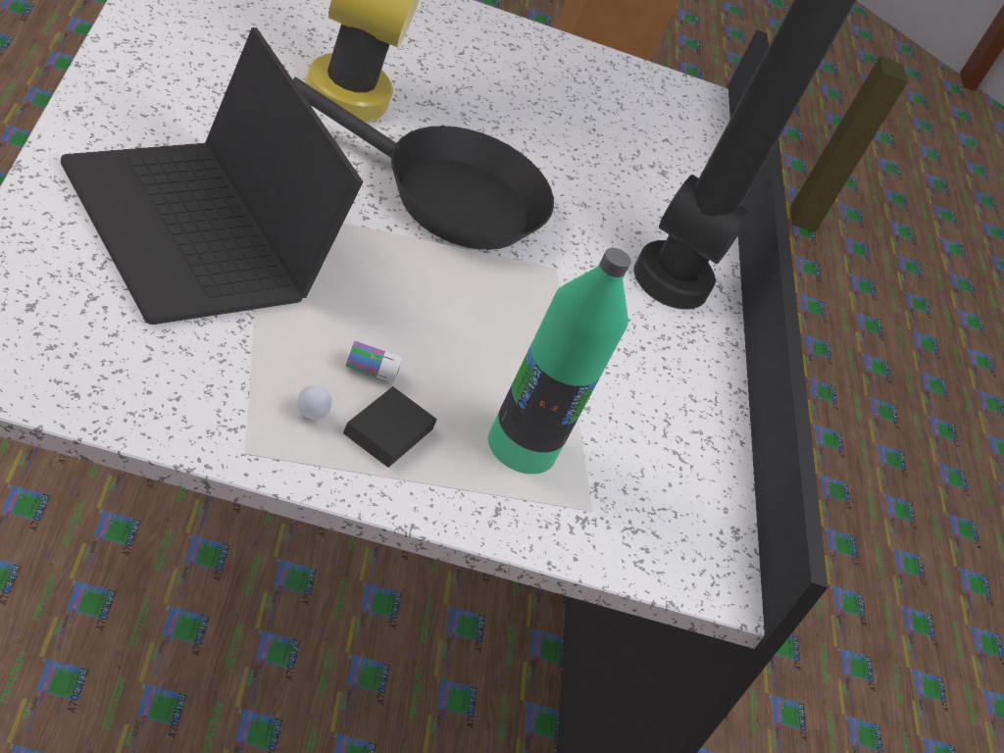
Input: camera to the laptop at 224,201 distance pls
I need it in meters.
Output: 1.89
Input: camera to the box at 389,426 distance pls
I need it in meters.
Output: 1.70
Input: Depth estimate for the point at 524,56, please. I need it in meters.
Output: 2.42
